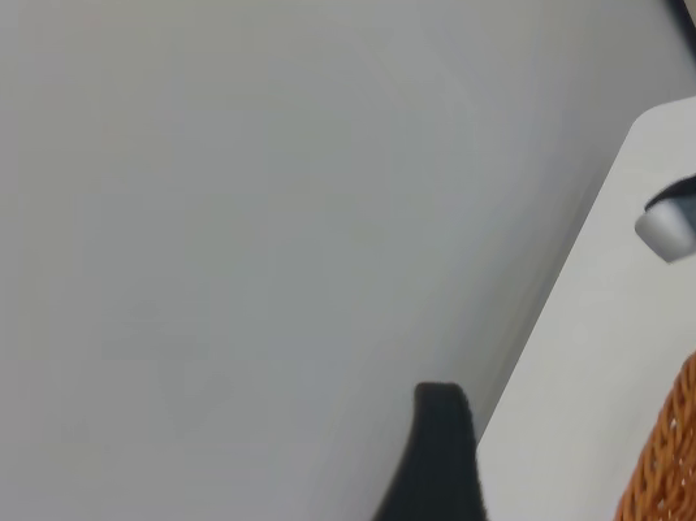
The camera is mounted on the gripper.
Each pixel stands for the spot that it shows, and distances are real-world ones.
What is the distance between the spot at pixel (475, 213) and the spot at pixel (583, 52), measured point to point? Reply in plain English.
My estimate is 298 mm.
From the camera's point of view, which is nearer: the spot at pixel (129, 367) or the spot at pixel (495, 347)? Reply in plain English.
Should be the spot at pixel (129, 367).
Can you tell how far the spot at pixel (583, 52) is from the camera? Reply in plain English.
About 989 mm.
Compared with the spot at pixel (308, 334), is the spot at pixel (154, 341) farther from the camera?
no
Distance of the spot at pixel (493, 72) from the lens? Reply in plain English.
It's about 868 mm away.
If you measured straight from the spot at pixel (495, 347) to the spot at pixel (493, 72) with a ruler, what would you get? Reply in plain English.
That's roughly 300 mm.
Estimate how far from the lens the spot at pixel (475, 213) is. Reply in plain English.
About 843 mm.
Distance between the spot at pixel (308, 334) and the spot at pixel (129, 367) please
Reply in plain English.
Straight line: 166 mm.
